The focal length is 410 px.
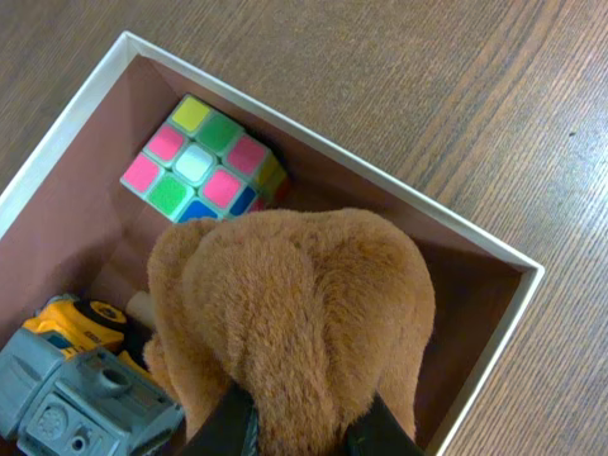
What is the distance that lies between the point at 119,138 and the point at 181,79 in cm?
4.8

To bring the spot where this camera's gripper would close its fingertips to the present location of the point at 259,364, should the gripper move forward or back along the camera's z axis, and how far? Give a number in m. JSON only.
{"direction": "back", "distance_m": 0.022}

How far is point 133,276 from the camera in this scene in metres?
0.25

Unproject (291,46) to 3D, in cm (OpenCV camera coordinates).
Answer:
(-0.8, -11.9, 27.0)

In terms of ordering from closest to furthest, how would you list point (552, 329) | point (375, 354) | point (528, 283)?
point (375, 354)
point (528, 283)
point (552, 329)

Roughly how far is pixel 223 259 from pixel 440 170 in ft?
0.61

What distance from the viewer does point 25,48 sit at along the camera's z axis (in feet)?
1.01

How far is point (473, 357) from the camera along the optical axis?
145mm

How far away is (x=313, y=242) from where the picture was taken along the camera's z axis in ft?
0.29

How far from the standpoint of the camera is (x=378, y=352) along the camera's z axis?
7.7cm

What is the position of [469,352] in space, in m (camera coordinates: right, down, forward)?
(0.062, 0.047, 0.153)

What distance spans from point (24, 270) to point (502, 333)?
211 mm

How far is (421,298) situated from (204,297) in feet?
0.15

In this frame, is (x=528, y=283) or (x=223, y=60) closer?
(x=528, y=283)

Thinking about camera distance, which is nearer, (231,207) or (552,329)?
(231,207)

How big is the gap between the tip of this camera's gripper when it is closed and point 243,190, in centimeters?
11.2

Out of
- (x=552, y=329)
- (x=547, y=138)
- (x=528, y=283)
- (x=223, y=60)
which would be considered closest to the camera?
(x=528, y=283)

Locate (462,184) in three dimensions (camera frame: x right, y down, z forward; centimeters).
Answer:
(9.1, -2.5, 23.4)

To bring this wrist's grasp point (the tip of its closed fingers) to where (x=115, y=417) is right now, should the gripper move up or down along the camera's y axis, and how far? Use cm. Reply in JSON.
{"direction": "down", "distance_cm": 4.5}

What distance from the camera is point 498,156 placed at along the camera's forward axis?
0.769 feet

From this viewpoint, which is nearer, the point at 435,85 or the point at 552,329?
the point at 552,329

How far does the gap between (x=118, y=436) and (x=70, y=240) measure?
10.4 centimetres

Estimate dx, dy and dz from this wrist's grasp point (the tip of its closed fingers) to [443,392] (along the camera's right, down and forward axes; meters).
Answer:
(0.053, 0.027, 0.058)

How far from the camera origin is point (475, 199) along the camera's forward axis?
231 millimetres

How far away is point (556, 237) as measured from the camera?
8.70 inches

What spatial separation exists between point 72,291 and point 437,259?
0.21 m

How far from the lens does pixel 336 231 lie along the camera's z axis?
8.9 centimetres
